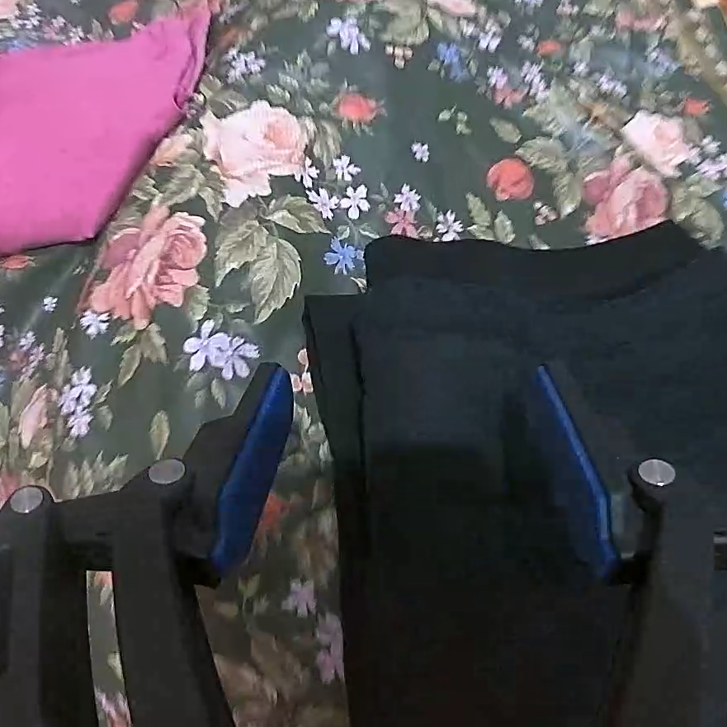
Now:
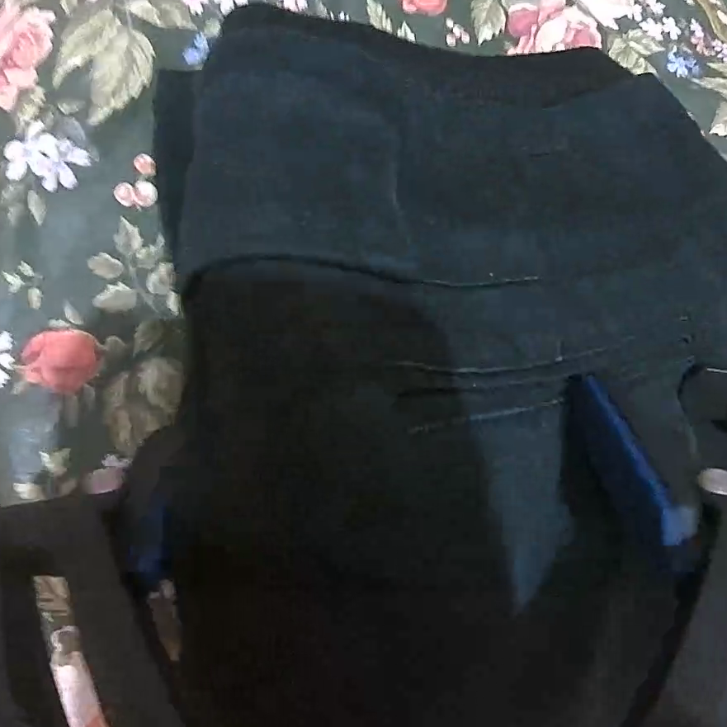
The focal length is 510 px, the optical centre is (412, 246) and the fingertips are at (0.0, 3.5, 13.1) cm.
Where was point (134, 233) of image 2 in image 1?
[304, 413]
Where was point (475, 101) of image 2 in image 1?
[577, 304]
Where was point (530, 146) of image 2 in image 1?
[623, 337]
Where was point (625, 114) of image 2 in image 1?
[697, 289]
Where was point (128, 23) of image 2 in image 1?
[274, 232]
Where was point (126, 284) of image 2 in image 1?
[302, 454]
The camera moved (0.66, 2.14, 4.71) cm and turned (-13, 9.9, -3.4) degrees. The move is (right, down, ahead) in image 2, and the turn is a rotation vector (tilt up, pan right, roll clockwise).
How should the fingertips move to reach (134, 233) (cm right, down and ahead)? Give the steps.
Same point in image 1: (304, 413)
Lens distortion: too large to triangulate
Depth by eye ≈ 12.9 cm
Right of the camera ≈ -7.9 cm
Down from the camera ≈ -0.4 cm
Offset = (right, down, depth) − fingertips = (-7.9, -0.4, 12.9) − (0.0, 3.5, 13.1) = (-7.9, -3.9, -0.2) cm
Between the fingers? no
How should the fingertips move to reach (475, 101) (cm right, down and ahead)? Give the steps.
Same point in image 1: (577, 304)
Lens distortion: too large to triangulate
Depth by eye ≈ 16.3 cm
Right of the camera ≈ 2.1 cm
Down from the camera ≈ -4.8 cm
Offset = (right, down, depth) − fingertips = (2.1, -4.8, 16.3) − (0.0, 3.5, 13.1) = (2.1, -8.3, 3.2) cm
Between the fingers? no
